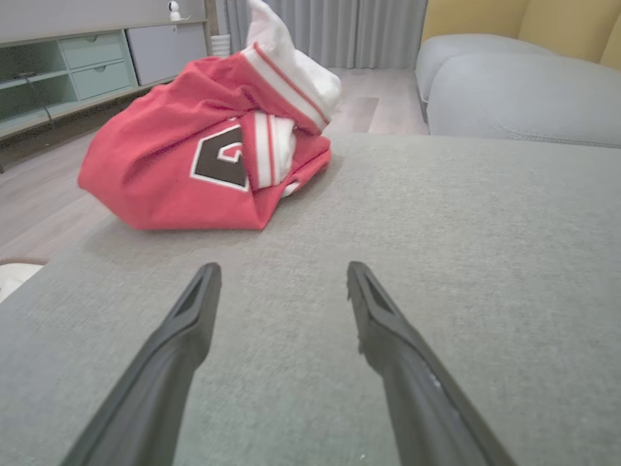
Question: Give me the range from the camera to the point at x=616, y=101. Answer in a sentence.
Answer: The camera's distance to the point at x=616, y=101 comes out to 0.639 m.

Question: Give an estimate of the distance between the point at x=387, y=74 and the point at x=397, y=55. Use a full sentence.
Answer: The distance from the point at x=387, y=74 to the point at x=397, y=55 is 0.412 m.

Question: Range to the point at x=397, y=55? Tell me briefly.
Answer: The depth of the point at x=397, y=55 is 3.305 m.

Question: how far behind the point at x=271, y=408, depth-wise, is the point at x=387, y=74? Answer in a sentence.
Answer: The distance from the camera to the point at x=387, y=74 minus the distance to the point at x=271, y=408 comes out to 2.920 m.

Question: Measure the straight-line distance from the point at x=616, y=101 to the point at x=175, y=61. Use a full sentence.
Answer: The direct distance between the point at x=616, y=101 and the point at x=175, y=61 works out to 2.453 m.

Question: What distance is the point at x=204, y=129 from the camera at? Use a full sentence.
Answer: Along the camera's viewing axis, the point at x=204, y=129 is 0.238 m out.

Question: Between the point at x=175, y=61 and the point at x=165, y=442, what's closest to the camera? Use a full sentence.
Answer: Between the point at x=165, y=442 and the point at x=175, y=61, the nearer to the camera turns out to be the point at x=165, y=442.

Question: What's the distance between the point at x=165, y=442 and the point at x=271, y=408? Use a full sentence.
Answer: The real-world distance between the point at x=165, y=442 and the point at x=271, y=408 is approximately 0.095 m.

